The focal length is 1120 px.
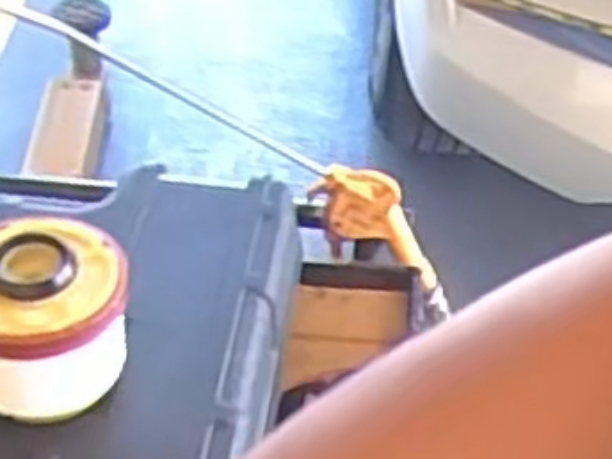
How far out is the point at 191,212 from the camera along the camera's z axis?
638 mm

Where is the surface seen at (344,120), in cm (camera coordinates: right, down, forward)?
(7.5, -21.3, 218.2)

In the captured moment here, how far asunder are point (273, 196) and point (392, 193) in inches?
6.28

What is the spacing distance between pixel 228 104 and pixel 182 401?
1805mm

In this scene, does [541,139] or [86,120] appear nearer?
[541,139]

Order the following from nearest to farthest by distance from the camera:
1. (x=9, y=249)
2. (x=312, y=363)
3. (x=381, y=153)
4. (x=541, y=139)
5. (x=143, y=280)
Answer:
(x=9, y=249)
(x=143, y=280)
(x=312, y=363)
(x=541, y=139)
(x=381, y=153)

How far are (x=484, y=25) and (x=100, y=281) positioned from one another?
42.28 inches

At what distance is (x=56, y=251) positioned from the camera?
0.515 meters

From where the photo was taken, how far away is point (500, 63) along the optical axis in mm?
1552

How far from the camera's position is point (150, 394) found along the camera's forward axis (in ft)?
1.781

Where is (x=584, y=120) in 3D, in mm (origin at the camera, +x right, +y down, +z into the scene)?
(411, -162, 1635)

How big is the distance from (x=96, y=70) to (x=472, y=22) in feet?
3.245

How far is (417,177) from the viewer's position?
2085 millimetres

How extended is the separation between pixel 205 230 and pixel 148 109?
1.618 meters

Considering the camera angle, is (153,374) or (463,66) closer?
(153,374)

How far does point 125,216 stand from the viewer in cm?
62.9

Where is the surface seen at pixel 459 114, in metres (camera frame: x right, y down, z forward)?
(0.204, -0.152, 1.478)

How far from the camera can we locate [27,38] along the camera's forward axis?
2262 millimetres

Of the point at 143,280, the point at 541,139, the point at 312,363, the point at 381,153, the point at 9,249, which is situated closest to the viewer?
the point at 9,249

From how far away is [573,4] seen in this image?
1.349 meters

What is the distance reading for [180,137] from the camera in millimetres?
2199

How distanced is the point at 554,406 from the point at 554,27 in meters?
1.206

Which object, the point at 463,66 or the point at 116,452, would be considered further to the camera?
the point at 463,66
